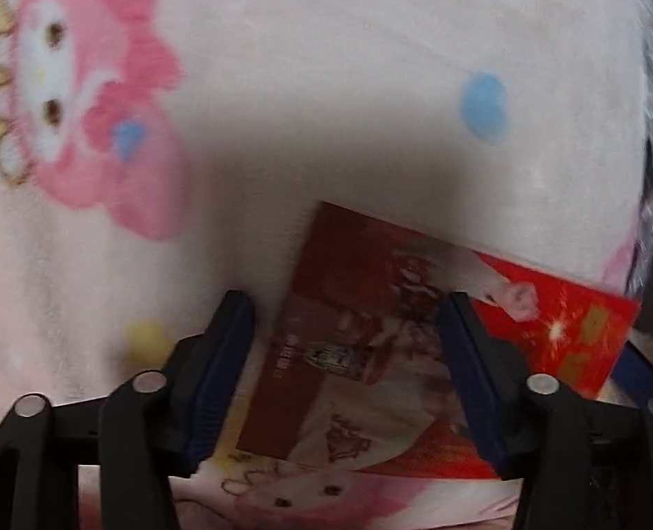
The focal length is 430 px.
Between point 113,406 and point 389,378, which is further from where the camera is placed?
point 389,378

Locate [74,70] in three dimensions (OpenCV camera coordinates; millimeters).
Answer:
(-68, -49, 90)

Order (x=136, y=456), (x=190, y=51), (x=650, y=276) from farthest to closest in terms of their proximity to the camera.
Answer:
(x=650, y=276)
(x=190, y=51)
(x=136, y=456)

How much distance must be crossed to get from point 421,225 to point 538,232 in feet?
0.141

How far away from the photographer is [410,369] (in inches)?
4.99

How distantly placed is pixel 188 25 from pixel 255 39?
0.061 ft

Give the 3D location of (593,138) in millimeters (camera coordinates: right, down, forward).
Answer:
(94, -41, 123)

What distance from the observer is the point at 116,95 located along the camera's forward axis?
0.311 feet

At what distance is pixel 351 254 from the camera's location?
0.389 feet

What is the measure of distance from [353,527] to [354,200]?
0.134m

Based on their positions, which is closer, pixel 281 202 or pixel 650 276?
pixel 281 202

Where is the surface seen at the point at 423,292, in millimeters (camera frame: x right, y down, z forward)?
(27, 8, 120)

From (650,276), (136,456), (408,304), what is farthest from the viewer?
(650,276)

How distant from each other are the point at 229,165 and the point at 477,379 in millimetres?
79

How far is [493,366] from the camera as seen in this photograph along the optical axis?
0.268ft

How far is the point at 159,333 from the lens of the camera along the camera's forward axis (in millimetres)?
113

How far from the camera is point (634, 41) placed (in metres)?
0.118

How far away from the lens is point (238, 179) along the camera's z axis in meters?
0.108

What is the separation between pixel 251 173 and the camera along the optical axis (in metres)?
0.108

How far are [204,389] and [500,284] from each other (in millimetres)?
96

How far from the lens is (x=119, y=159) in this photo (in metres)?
0.099

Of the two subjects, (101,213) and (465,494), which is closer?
(101,213)

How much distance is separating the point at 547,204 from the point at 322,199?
0.245 feet
